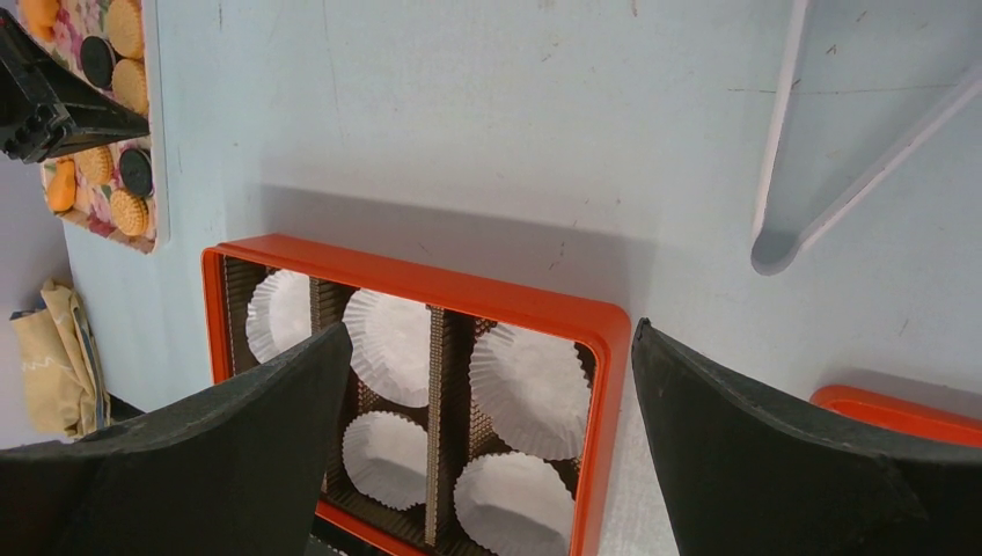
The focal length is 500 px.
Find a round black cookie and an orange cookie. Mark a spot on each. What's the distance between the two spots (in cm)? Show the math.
Round black cookie: at (134, 159), depth ≈ 47.1 cm
Orange cookie: at (131, 214), depth ≈ 49.5 cm
Difference across the image ≈ 5.4 cm
Depth difference = 49.5 − 47.1 = 2.4 cm
Distance = √(difference across the image² + depth difference²) = √(5.4² + 2.4²) = 5.9 cm
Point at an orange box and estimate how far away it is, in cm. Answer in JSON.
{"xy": [578, 319], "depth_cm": 27.2}
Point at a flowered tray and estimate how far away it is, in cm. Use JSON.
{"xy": [80, 23], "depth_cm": 47.9}
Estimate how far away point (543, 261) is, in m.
0.315
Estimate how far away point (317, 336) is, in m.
0.128
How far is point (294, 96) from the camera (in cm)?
38.0
